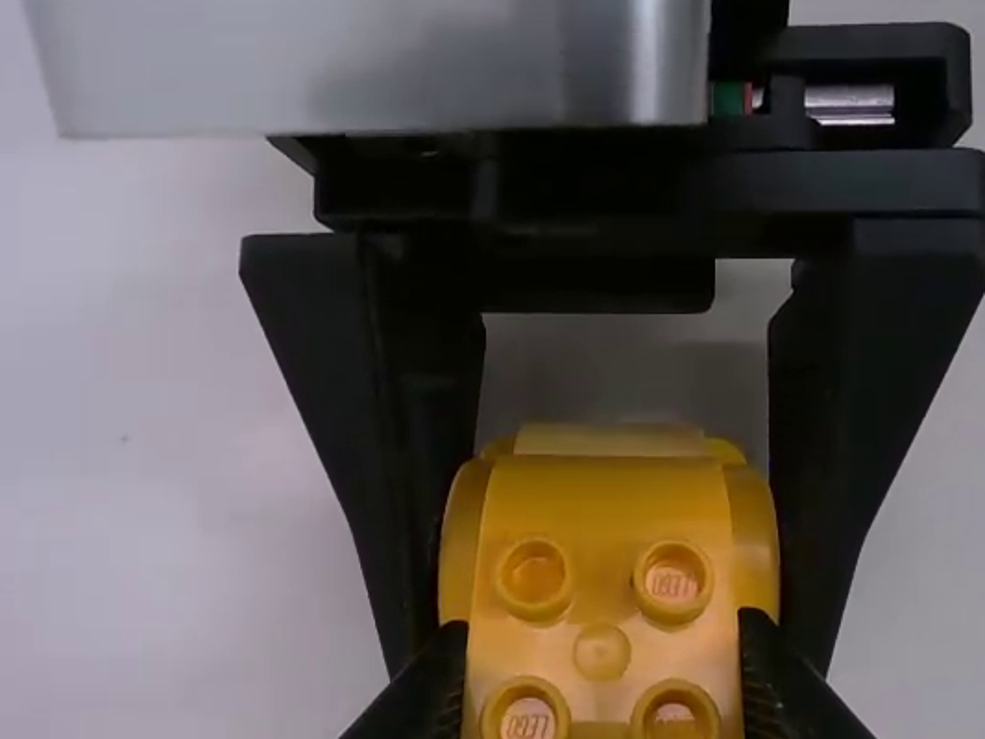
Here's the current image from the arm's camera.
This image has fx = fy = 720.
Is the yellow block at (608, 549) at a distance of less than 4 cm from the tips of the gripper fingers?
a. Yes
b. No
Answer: a
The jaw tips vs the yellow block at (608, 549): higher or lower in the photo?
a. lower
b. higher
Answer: a
